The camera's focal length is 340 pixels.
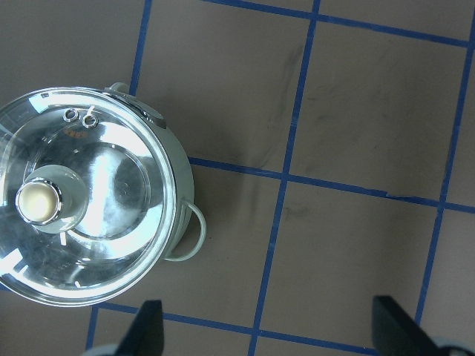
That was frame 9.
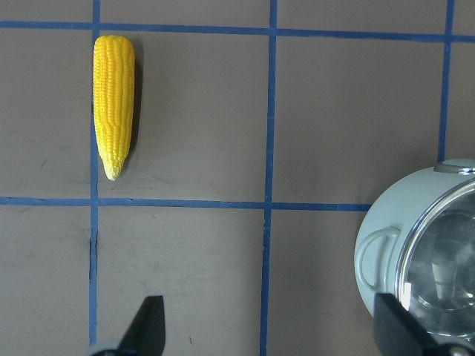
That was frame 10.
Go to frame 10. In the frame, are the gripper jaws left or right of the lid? Left.
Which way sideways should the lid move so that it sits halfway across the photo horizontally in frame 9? Right.
